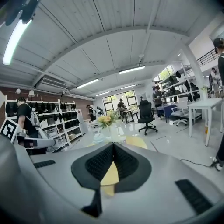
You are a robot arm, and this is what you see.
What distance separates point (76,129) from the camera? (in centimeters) 333
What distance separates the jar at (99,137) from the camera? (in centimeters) 47
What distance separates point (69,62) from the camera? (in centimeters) 167
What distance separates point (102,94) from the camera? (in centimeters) 511
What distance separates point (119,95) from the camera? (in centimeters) 499
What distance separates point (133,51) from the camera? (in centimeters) 176
